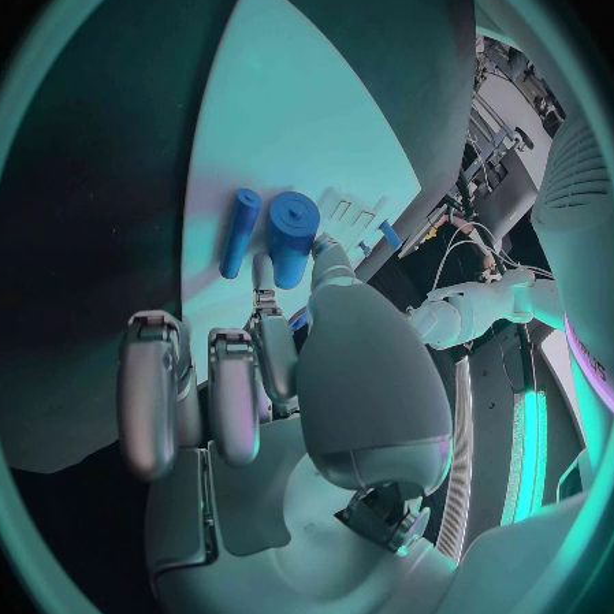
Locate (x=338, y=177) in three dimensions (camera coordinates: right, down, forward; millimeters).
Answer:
(26, -85, 135)

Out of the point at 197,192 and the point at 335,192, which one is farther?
the point at 335,192

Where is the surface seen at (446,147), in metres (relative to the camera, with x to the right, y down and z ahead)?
(0.242, -0.221, 0.219)

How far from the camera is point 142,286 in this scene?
3.52 inches

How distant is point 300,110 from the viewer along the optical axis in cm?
7.4

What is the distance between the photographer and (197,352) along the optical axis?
19.5 cm

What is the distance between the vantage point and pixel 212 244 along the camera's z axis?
0.11 m

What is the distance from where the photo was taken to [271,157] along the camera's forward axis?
0.289 ft

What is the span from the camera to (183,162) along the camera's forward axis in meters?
0.06

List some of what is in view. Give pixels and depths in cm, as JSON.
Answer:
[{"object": "board", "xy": [301, 105], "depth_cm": 7.3}, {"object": "thin blue peg", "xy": [238, 231], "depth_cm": 9.4}]

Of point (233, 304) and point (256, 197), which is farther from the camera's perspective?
point (233, 304)

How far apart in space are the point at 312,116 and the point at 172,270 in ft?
0.37

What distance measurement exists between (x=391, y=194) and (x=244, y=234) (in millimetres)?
224

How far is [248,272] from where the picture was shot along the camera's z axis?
157 millimetres

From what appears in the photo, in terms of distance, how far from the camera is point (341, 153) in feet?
0.38

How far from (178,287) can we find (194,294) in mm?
15

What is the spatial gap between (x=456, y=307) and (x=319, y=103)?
42.5 cm

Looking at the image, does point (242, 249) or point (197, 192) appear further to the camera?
point (242, 249)
